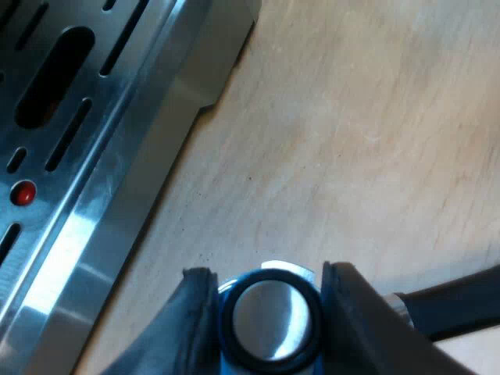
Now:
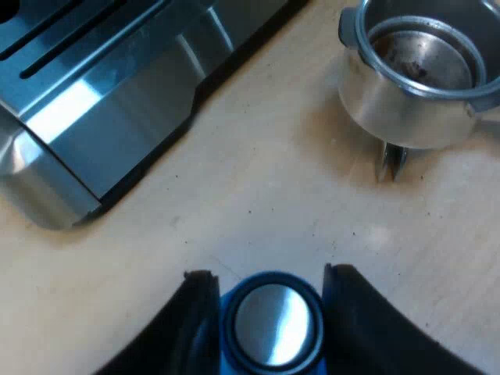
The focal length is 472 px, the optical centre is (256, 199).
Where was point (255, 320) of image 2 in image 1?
moved
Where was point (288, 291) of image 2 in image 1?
moved
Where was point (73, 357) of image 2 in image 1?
out of view
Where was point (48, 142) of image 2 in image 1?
out of view
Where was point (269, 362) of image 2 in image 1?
moved
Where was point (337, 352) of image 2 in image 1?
on the gripper
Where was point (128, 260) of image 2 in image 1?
out of view
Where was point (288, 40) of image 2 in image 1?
[141, 266]
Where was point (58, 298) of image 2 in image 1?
out of view
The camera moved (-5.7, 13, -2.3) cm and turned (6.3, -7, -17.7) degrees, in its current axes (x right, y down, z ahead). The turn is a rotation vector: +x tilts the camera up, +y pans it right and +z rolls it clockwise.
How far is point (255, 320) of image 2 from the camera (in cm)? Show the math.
Match in image 1: it moved, so can't triangulate
Estimated depth ≈ 10.5 cm
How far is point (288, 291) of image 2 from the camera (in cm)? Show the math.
Match in image 1: it moved, so can't triangulate
Estimated depth ≈ 10.7 cm
